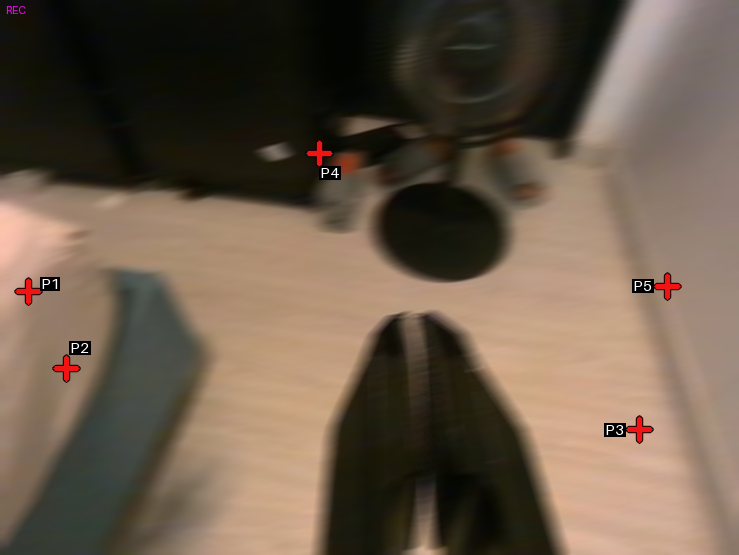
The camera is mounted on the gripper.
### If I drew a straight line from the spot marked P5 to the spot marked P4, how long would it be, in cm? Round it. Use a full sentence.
Measured point to point, the spot marked P5 and the spot marked P4 are 76 cm apart.

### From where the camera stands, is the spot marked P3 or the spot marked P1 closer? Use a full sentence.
Checking the spot marked P3 against the spot marked P1, the one with less depth is the spot marked P1.

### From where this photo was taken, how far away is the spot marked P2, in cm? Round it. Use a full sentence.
Relative to the camera, the spot marked P2 sits at a depth of 49 cm.

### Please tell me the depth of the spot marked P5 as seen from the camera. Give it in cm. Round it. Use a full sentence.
The distance from the camera to the spot marked P5 is 92 cm.

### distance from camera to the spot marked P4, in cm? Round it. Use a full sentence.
The camera sees the spot marked P4 at a depth of 103 cm.

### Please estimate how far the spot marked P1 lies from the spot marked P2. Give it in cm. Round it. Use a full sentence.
The vector from the spot marked P1 to the spot marked P2 has a length of 10 cm.

